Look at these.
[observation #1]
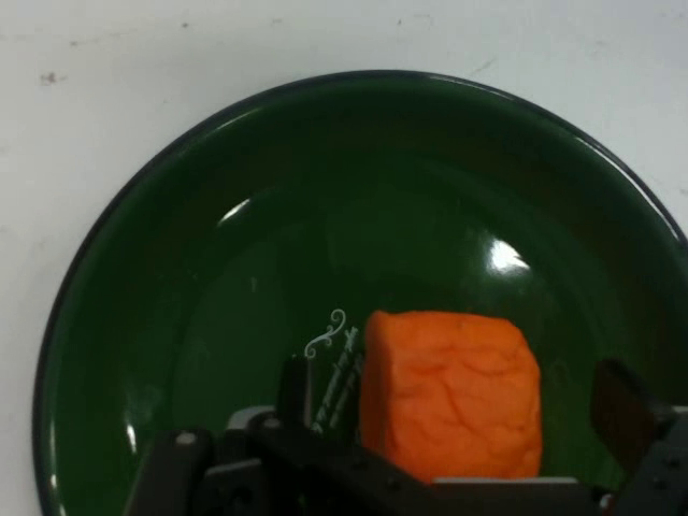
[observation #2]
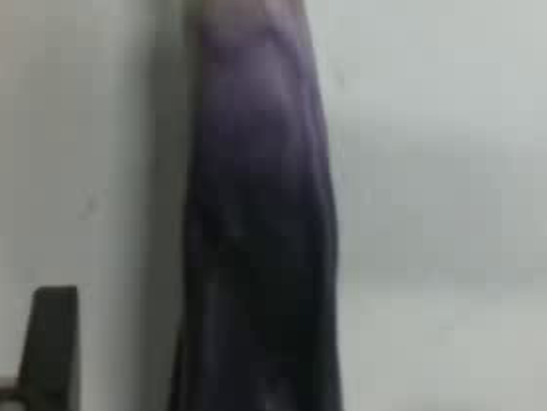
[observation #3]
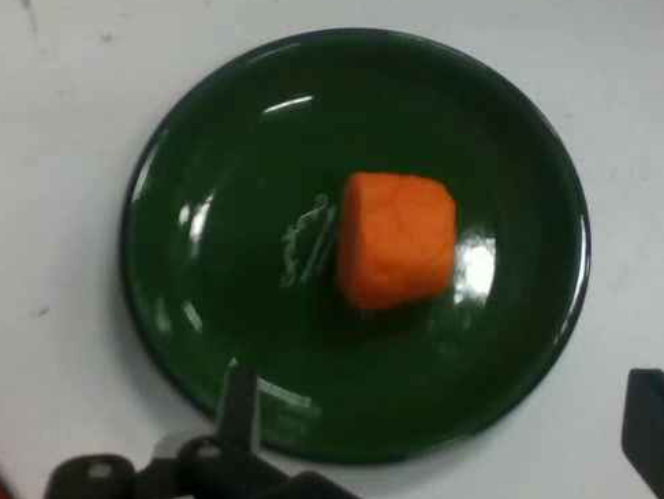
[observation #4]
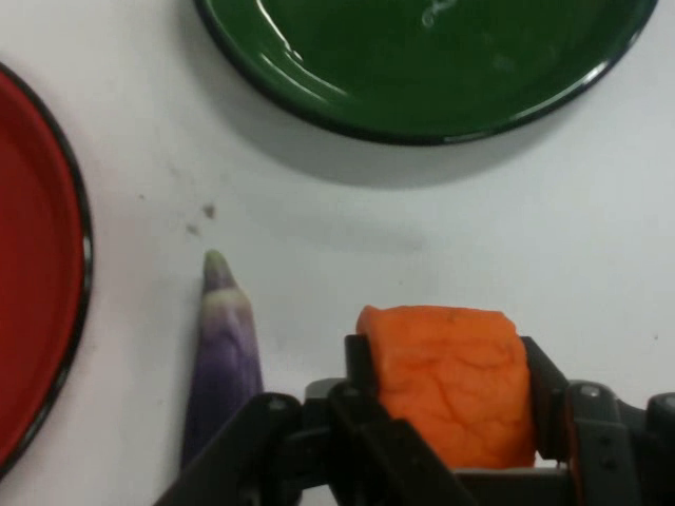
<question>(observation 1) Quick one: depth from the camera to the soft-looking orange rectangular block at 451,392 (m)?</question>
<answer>0.180 m.</answer>
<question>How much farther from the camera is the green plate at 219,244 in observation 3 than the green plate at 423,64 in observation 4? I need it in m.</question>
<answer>0.113 m.</answer>
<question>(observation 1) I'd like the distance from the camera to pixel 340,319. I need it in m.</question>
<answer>0.238 m.</answer>
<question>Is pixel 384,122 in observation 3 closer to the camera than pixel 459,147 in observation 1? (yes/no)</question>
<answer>No.</answer>
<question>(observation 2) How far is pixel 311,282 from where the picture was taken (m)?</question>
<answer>0.211 m.</answer>
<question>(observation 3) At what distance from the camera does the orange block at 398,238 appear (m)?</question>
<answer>0.362 m.</answer>
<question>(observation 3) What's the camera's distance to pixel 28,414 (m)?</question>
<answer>0.386 m.</answer>
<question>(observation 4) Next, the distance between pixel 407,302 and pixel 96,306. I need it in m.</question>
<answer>0.138 m.</answer>
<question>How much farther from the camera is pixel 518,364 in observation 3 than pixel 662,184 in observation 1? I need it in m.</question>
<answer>0.137 m.</answer>
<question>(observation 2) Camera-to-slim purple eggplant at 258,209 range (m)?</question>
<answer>0.211 m.</answer>
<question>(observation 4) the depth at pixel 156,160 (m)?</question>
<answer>0.299 m.</answer>
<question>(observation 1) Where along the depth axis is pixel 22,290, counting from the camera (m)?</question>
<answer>0.248 m.</answer>
